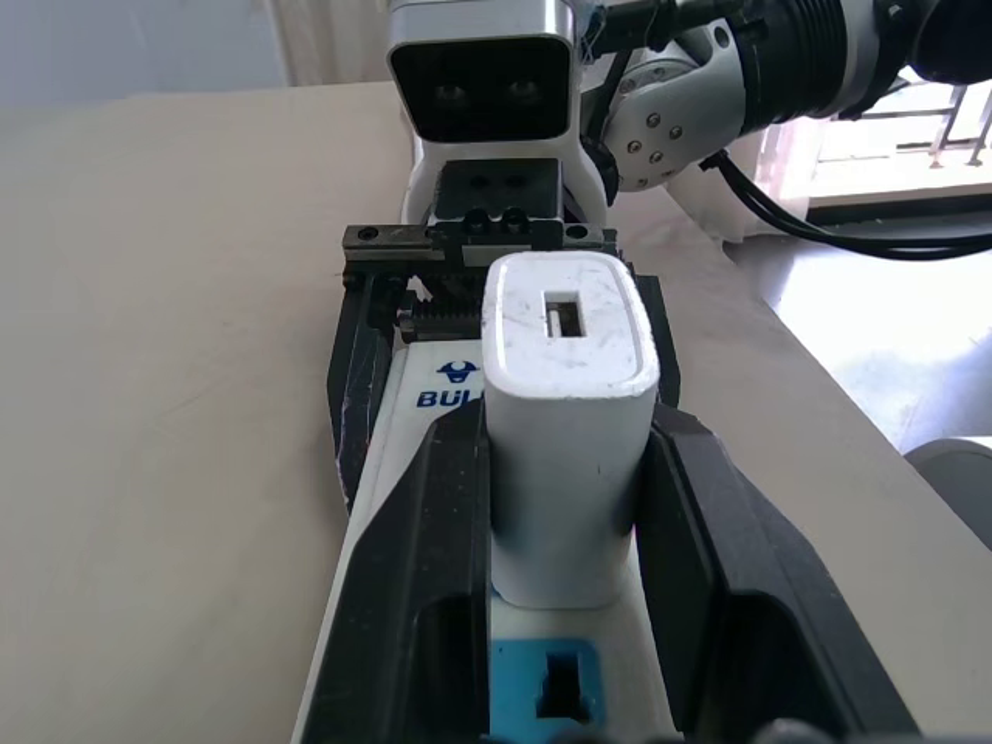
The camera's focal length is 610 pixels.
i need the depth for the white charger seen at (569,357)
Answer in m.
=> 0.081
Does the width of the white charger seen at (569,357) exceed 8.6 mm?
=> yes
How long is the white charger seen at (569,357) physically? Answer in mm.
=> 58
